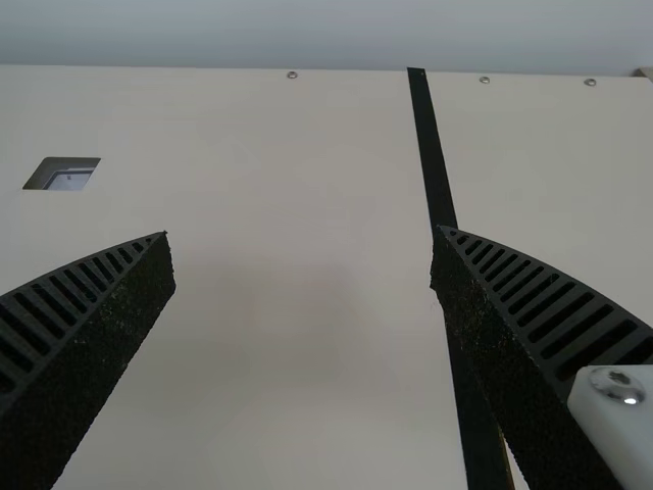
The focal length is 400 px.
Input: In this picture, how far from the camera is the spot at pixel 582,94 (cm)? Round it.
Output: 51 cm
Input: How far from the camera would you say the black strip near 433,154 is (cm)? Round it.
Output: 44 cm
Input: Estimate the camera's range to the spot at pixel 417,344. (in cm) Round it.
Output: 30 cm
